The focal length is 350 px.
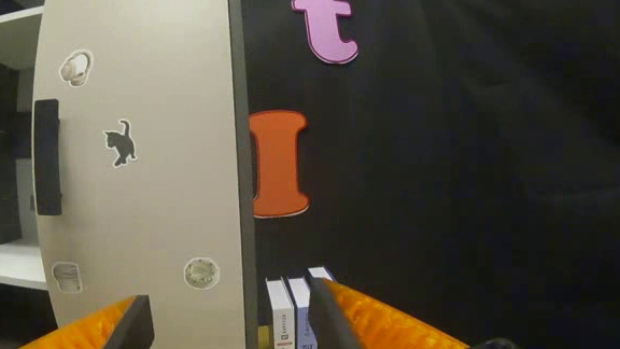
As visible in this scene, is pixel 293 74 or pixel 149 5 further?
pixel 293 74

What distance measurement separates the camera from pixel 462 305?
94.9 cm

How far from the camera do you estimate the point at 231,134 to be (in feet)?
1.255

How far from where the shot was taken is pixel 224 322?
1.268 feet

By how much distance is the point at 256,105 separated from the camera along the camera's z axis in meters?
0.887

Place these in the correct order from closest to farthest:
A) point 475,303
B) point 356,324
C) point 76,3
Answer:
1. point 356,324
2. point 76,3
3. point 475,303

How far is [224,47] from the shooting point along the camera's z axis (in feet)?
1.235

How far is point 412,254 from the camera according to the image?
999 mm

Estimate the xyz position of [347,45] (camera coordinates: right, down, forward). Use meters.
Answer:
(0.128, -0.427, 0.964)

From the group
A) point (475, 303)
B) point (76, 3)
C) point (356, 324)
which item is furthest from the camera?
point (475, 303)

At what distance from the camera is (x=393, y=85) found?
99.3 centimetres

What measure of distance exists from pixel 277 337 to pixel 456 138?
812mm

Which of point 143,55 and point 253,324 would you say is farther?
point 253,324

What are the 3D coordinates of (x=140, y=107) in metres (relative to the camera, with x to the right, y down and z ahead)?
(-0.189, -0.086, 0.345)

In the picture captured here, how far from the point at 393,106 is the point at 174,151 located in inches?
30.52

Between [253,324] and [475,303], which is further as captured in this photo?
[475,303]

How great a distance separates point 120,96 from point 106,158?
8.4cm

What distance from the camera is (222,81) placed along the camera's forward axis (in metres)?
0.377

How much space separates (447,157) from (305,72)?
0.524m

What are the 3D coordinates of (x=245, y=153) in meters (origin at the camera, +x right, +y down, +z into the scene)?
(-0.073, -0.027, 0.391)

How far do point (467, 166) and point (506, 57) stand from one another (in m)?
0.382

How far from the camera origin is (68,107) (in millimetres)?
315

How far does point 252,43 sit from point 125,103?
2.095 ft
